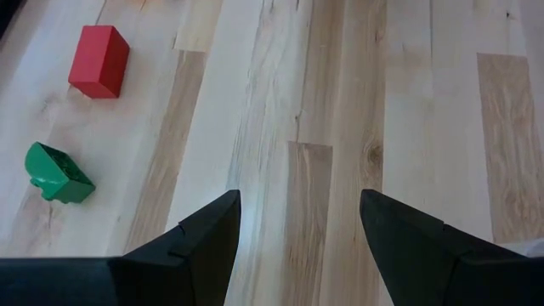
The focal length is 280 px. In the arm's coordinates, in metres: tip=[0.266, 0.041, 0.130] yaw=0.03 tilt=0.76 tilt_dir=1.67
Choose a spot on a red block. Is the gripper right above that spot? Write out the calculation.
Red block: at (99, 60)
Where the gripper would land: (298, 239)
Error right in the picture: about -0.173 m
Error up in the picture: about 0.149 m
Picture right, in the arm's axes = (cos(yaw), sin(yaw)) = (cos(0.03), sin(0.03)) = (1.000, 0.030)
Picture up, in the arm's axes = (-sin(yaw), cos(yaw)) = (-0.030, 1.000)
Move = error right * picture right + error up * picture up = -0.173 * (1.000, 0.030) + 0.149 * (-0.030, 1.000) = (-0.177, 0.144) m
New position = tip + move = (0.266, 0.041) + (-0.177, 0.144) = (0.089, 0.185) m
Length of the move = sqrt((-0.177)^2 + 0.144^2) = 0.228 m
Lined up (within 0.02 m)? 0.228 >= 0.02, so no
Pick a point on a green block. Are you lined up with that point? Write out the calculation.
Green block: at (58, 173)
Where the gripper would land: (298, 239)
Error right in the picture: about -0.185 m
Error up in the picture: about 0.046 m
Picture right, in the arm's axes = (cos(yaw), sin(yaw)) = (cos(0.03), sin(0.03)) = (1.000, 0.030)
Picture up, in the arm's axes = (-sin(yaw), cos(yaw)) = (-0.030, 1.000)
Move = error right * picture right + error up * picture up = -0.185 * (1.000, 0.030) + 0.046 * (-0.030, 1.000) = (-0.186, 0.040) m
New position = tip + move = (0.266, 0.041) + (-0.186, 0.040) = (0.080, 0.081) m
Length of the move = sqrt((-0.186)^2 + 0.040^2) = 0.190 m
Lined up (within 0.02 m)? 0.190 >= 0.02, so no
